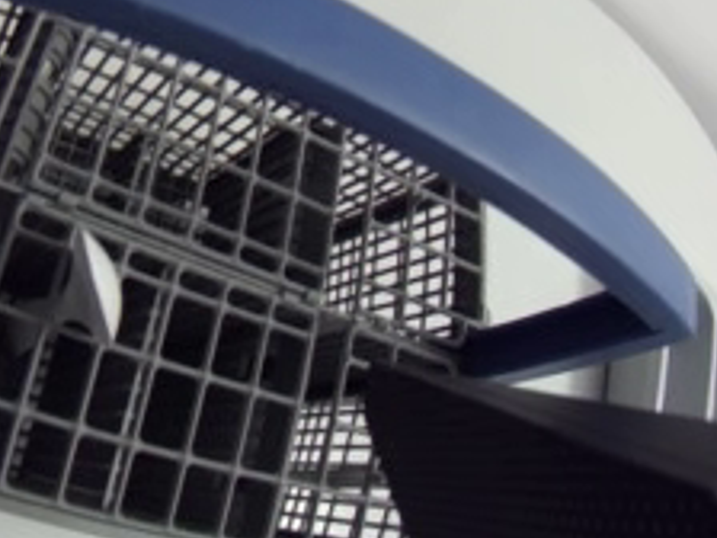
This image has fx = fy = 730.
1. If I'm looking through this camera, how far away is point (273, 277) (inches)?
About 7.7 in.
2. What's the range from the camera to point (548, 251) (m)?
About 0.487 m.
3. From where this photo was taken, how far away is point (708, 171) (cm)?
About 71.4 cm.
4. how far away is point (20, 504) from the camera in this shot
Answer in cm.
About 14.4 cm.
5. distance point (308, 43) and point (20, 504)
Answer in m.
About 0.119 m.
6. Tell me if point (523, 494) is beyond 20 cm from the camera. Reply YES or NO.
NO.
